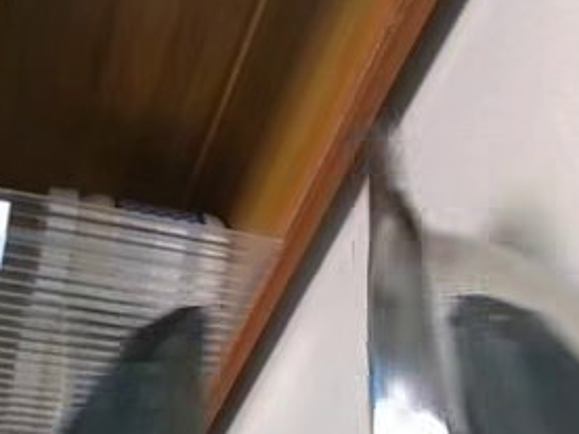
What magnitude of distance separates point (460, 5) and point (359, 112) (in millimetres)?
56

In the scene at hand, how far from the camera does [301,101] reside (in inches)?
15.64

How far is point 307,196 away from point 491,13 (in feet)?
0.380

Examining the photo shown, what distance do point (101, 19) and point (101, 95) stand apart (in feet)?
0.171

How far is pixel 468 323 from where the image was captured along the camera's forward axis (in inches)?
4.37

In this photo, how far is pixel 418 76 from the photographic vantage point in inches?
12.51

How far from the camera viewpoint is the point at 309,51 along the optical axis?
1.320 feet

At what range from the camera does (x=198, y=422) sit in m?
0.095

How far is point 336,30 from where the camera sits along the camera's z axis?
0.367 m

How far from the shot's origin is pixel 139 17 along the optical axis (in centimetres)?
48.1

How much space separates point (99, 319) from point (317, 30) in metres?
0.175

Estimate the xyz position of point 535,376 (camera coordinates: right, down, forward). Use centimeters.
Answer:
(2.8, 1.8, 9.6)

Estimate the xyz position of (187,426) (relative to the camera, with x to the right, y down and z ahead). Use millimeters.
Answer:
(-11, 23, 91)

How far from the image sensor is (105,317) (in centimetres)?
39.7

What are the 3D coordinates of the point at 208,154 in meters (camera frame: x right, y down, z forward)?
(-0.053, -0.041, 0.541)

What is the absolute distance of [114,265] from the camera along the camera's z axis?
38.1 cm

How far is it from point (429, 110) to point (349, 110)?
0.036 m
